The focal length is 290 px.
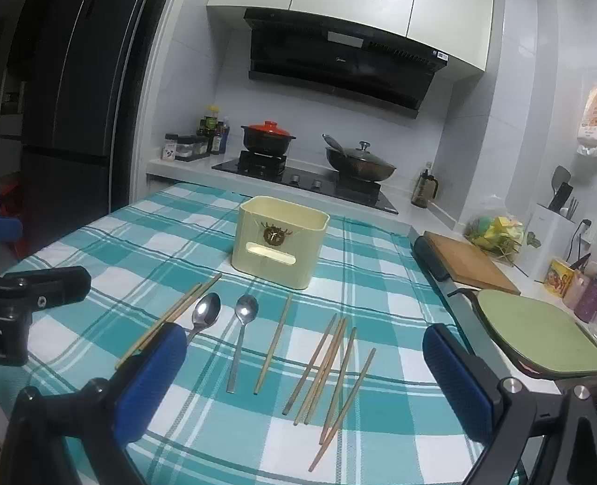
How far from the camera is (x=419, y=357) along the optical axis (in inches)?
16.40

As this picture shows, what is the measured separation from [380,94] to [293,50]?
472 millimetres

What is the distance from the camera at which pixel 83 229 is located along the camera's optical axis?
1.714 ft

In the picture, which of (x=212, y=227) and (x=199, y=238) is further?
(x=212, y=227)

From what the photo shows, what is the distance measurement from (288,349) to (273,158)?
1001mm

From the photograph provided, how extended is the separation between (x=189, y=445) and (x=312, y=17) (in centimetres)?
132.6

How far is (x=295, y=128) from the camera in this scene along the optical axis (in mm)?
1438

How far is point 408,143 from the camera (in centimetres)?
139.1

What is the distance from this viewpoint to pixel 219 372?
0.32m

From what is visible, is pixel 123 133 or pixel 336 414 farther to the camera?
pixel 123 133

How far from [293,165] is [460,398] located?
1492 mm

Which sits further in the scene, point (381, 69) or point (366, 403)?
point (381, 69)

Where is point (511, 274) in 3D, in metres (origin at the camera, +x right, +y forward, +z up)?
(0.692, 0.740, -0.107)

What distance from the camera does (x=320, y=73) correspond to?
1.21m

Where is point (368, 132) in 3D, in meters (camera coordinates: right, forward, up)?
(0.364, 1.401, 0.579)

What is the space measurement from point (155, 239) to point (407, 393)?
566mm

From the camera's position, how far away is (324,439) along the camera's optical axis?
259mm

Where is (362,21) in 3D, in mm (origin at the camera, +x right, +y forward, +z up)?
(255, 885, 891)

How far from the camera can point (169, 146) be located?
3.333 feet

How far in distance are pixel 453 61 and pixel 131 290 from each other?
1391 mm

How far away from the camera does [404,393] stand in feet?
1.11

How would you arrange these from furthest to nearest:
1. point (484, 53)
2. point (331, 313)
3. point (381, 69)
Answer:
point (381, 69), point (484, 53), point (331, 313)

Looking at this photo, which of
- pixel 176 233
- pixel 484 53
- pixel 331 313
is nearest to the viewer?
pixel 331 313
